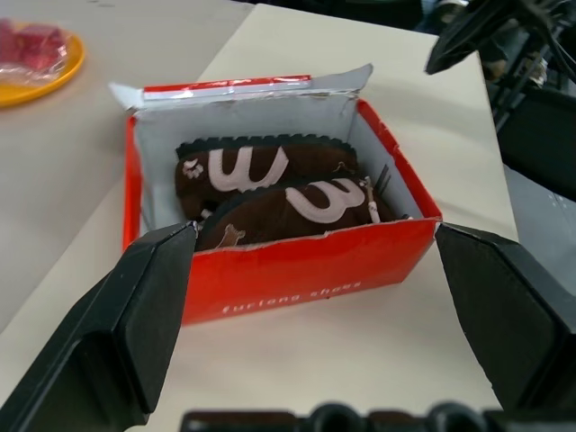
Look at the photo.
As far as I can tell, the surface at (470, 247) is 85 millimeters from the camera.
As far as I can tell, the surface at (68, 69) is 428 millimeters from the camera.
As far as I can tell, the surface at (218, 165) is 265 millimeters from the camera.
As far as I can tell, the surface at (291, 236) is 238 millimeters from the camera.
As far as I can tell, the surface at (478, 27) is 256 millimeters from the camera.
As far as I can tell, the surface at (310, 116) is 307 millimeters from the camera.
Relative to the camera, the surface at (265, 256) sits at a depth of 205 millimeters.
Going straight from the surface at (291, 236) to the surface at (265, 256) covers 38 millimeters.
